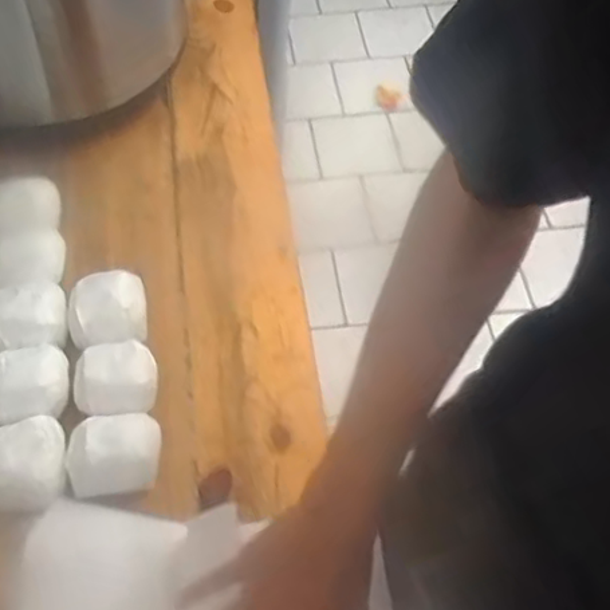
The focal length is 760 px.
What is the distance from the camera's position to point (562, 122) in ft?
1.450

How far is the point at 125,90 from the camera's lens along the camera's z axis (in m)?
0.858

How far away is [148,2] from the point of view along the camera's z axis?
784 millimetres

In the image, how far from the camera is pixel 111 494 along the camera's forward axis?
0.694 meters

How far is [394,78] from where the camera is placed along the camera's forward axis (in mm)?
1817

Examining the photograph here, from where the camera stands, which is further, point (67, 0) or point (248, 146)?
point (248, 146)

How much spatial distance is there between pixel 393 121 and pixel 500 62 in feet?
4.625

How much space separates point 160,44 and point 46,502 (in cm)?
50.9

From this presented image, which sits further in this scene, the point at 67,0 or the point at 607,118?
the point at 67,0

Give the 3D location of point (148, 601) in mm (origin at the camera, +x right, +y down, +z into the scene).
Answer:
(-136, 251, 656)

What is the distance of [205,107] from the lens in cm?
93.0

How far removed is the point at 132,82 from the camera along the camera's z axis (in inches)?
33.73

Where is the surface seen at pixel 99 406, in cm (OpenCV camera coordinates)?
(-19.4, 9.5, 70.5)

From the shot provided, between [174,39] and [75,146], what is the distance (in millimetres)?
173

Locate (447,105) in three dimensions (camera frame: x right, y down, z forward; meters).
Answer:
(0.076, -0.110, 0.426)

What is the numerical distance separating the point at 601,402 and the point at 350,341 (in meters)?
1.110

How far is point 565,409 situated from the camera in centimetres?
46.9

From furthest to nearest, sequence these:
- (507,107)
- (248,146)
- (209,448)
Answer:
(248,146) > (209,448) > (507,107)

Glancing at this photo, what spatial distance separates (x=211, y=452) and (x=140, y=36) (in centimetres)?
45.4

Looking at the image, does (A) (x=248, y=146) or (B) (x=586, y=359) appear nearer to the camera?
(B) (x=586, y=359)

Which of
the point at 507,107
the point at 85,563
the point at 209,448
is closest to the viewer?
the point at 507,107

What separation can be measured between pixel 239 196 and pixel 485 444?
0.509 meters

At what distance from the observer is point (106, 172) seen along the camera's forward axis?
86.5cm
